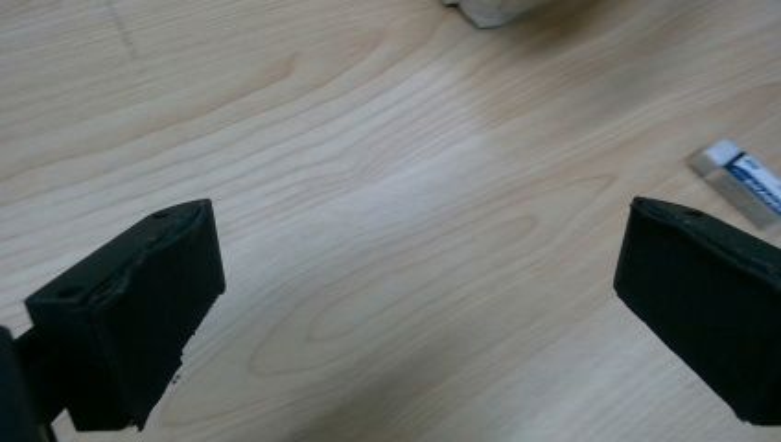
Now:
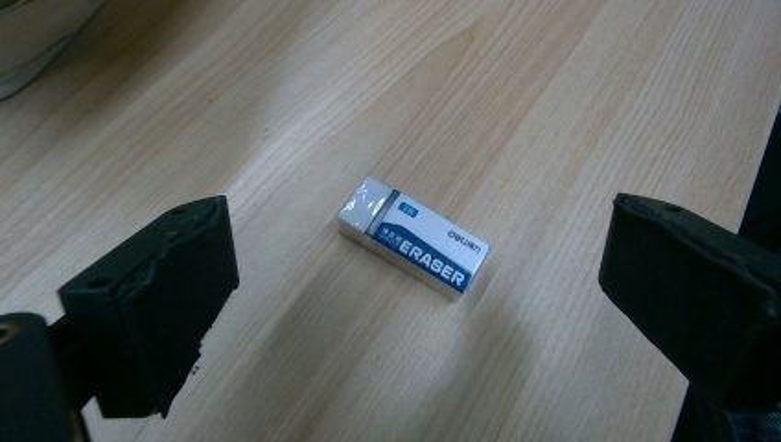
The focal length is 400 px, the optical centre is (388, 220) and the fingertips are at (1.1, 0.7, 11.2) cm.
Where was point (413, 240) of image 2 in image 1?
[755, 181]
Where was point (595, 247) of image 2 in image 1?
out of view
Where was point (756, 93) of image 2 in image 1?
out of view
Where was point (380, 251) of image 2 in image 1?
[724, 181]
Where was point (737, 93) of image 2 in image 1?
out of view
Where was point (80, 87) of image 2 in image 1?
[531, 35]
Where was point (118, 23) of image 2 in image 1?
[553, 8]
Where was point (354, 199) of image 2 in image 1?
[715, 147]
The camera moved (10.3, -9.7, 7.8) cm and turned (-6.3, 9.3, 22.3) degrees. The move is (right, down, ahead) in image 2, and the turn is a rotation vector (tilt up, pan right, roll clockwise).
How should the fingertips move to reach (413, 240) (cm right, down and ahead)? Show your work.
Match in image 1: (755, 181)
Lens distortion: small
With the camera's turn undone = (755, 181) rotated by (6.3, -9.3, -22.3) degrees = (616, 30)
Parallax in y = 30 - 240 = -210 px
Pixels from centre = 30 - 220 = -190 px
Depth = (focal length × move down - pixels from centre × move ahead) / parallax = (400 × (-9.7) - (-190) × 7.8) / (-210) = (-3880 - (-1482)) / (-210) = -2398 / (-210) = 11.4 cm
Right of the camera = (x - centre x) × depth / focal length = (413 - 388) × 11.4 / 400 = 0.7 cm
Down from the camera = (y - centre y) × depth / focal length = (240 - 220) × 11.4 / 400 = 0.6 cm
Offset = (right, down, depth) - fingertips = (0.7, 0.6, 11.4) - (1.1, 0.7, 11.2) = (-0.4, -0.1, 0.2) cm
Between the fingers? yes
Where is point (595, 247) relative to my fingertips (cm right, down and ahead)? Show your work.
Match in image 1: out of view, so can't triangulate
Estimated depth ≈ 13.0 cm
Right of the camera = (x - centre x) × depth / focal length = (595 - 388) × 13.0 / 400 = 6.7 cm
Down from the camera = (y - centre y) × depth / focal length = (247 - 220) × 13.0 / 400 = 0.9 cm
Offset = (right, down, depth) - fingertips = (6.7, 0.9, 13.0) - (1.1, 0.7, 11.2) = (5.6, 0.2, 1.8) cm
Between the fingers? no
